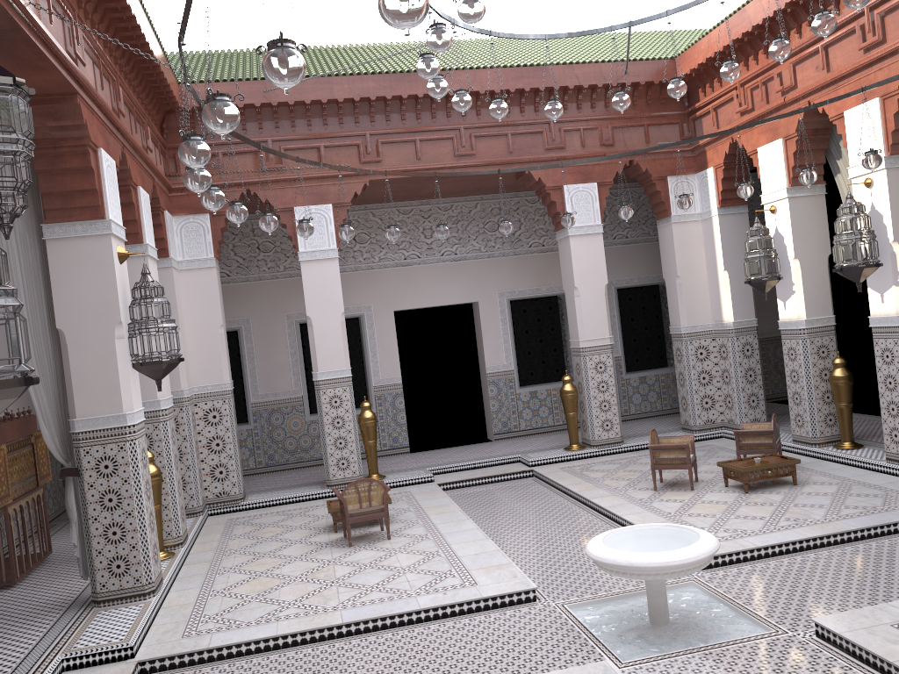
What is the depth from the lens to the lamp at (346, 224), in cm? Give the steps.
Opposite edges: (341, 174), (341, 243)
Real size parallel to the image plane: about 32.8 cm
Size in the image = 243 - 174 = 69 px
Focal length: about 780 px
Depth = focal length * real size / size in the image = 780 * 32.8 / 69 = 370.8 cm
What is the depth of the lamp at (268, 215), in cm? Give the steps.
Opposite edges: (260, 150), (271, 235)
Real size parallel to the image plane: about 34.7 cm
Size in the image = sqrt((271 - 260)^2 + (235 - 150)^2) = 86 px
Depth = focal length * real size / size in the image = 780 * 34.7 / 86 = 314.7 cm
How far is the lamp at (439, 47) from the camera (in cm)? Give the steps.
Opposite edges: (439, 21), (439, 100)
Real size parallel to the image plane: about 28.2 cm
Size in the image = 100 - 21 = 79 px
Depth = focal length * real size / size in the image = 780 * 28.2 / 79 = 278.4 cm
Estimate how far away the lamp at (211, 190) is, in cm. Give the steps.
Opposite edges: (205, 133), (218, 211)
Real size parallel to the image plane: about 25.6 cm
Size in the image = sqrt((218 - 205)^2 + (211 - 133)^2) = 79 px
Depth = focal length * real size / size in the image = 780 * 25.6 / 79 = 252.8 cm
